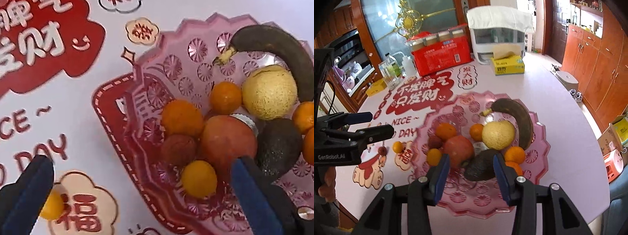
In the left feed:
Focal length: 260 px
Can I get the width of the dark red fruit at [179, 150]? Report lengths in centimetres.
3.4
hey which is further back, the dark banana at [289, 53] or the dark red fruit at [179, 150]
dark banana
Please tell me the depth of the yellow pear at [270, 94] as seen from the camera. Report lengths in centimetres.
25.2
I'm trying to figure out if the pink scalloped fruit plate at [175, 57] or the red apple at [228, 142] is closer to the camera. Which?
red apple
